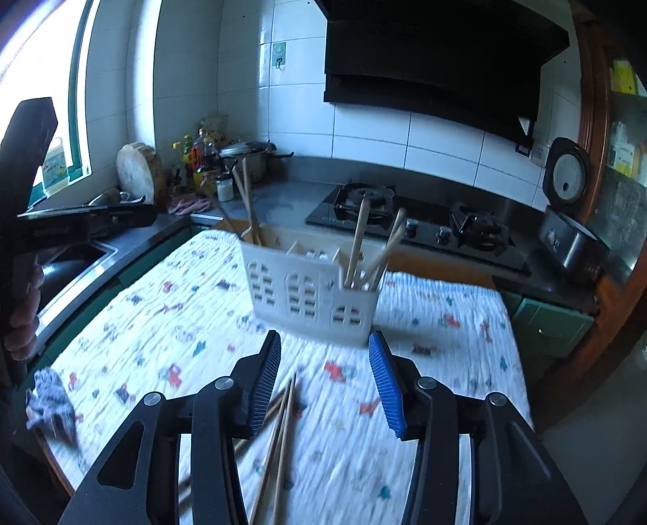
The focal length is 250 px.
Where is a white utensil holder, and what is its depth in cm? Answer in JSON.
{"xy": [295, 279], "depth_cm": 30.9}
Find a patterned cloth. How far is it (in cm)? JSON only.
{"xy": [178, 330], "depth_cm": 35.3}
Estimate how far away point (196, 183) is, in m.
0.873
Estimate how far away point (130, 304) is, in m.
0.387
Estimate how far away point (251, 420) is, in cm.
6.7
